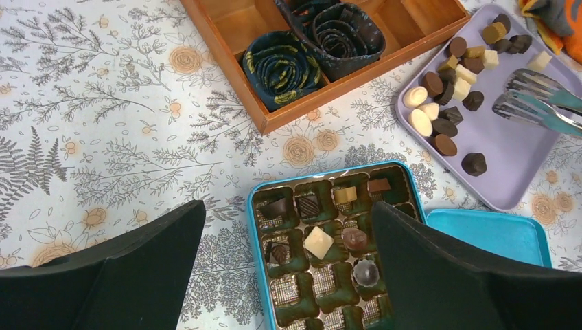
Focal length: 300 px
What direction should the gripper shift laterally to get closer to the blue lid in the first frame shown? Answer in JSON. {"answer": "right"}
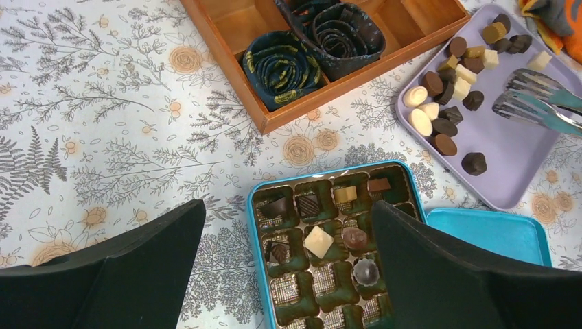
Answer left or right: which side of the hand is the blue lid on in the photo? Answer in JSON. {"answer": "right"}
